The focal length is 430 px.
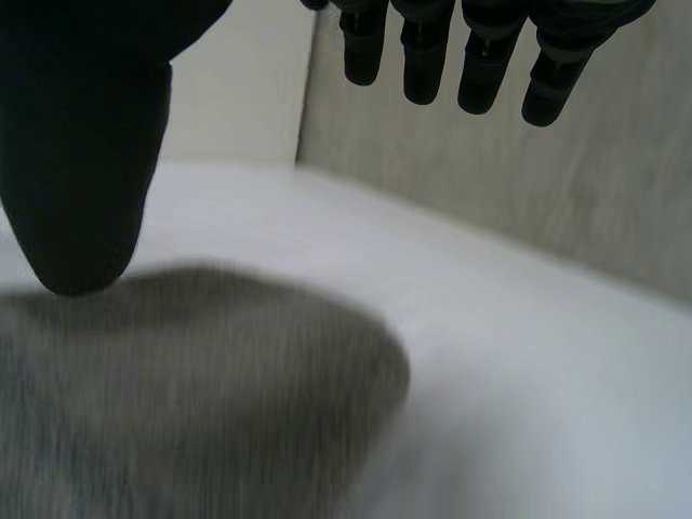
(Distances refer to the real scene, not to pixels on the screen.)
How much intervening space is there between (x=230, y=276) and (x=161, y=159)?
0.47 m

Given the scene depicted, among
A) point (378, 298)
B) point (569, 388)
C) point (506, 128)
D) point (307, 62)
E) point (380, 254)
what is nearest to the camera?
point (569, 388)

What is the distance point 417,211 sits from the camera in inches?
30.71

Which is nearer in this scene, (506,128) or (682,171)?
(682,171)

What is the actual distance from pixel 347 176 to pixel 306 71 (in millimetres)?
244

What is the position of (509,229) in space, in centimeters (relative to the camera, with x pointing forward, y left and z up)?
(68.4, -26.9, 4.2)

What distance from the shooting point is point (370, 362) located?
0.30 metres

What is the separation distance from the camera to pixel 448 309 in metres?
0.40

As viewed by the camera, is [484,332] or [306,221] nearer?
[484,332]

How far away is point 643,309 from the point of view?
20.20 inches

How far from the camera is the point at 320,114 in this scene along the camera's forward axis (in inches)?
36.56

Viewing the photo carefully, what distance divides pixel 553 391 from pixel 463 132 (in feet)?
1.67

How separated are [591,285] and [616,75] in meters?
0.28

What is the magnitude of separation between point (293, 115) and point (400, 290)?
632mm

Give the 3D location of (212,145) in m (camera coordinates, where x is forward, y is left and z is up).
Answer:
(0.810, 0.247, 0.211)

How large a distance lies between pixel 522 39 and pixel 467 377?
547 millimetres

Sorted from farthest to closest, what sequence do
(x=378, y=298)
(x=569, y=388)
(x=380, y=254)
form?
1. (x=380, y=254)
2. (x=378, y=298)
3. (x=569, y=388)

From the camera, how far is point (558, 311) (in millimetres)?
451

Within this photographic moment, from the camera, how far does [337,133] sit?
0.90 metres

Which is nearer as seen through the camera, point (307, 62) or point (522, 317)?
point (522, 317)

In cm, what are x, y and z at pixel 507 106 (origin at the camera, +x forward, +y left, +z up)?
(65.7, -25.6, 23.2)

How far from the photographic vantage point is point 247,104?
32.93 inches

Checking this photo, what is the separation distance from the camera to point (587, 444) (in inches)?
10.30
